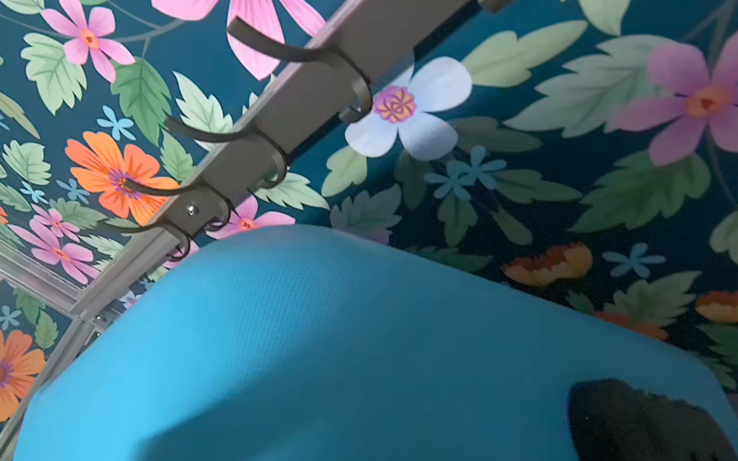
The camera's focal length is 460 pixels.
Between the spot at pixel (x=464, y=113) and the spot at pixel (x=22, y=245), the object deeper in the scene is the spot at pixel (x=22, y=245).
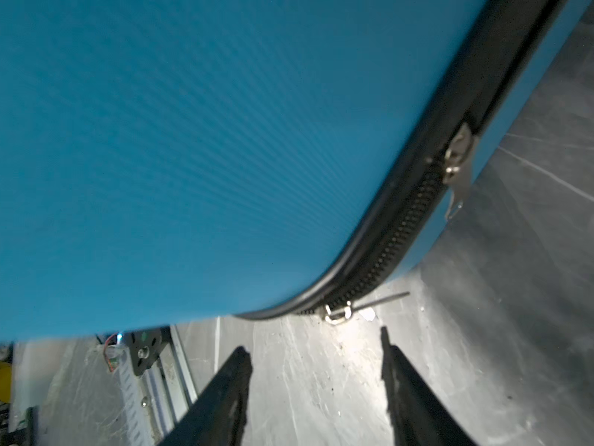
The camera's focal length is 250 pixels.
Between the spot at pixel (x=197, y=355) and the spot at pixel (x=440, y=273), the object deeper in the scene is the spot at pixel (x=197, y=355).
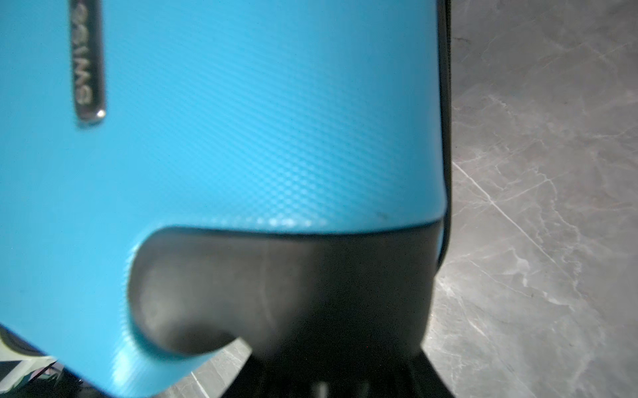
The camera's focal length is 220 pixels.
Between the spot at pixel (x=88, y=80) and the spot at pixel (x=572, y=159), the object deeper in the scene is the spot at pixel (x=572, y=159).
